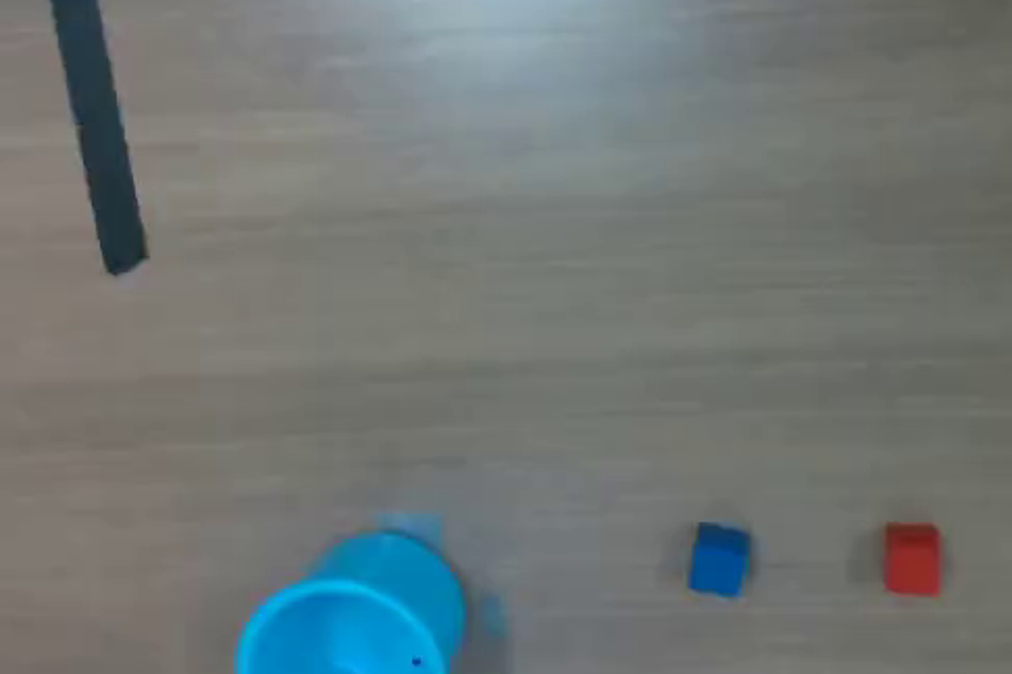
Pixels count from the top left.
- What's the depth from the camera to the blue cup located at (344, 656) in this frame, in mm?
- It's roughly 671 millimeters from the lens.
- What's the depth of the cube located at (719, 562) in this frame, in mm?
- It's roughly 614 millimeters from the lens.
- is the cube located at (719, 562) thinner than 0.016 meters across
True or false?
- False.
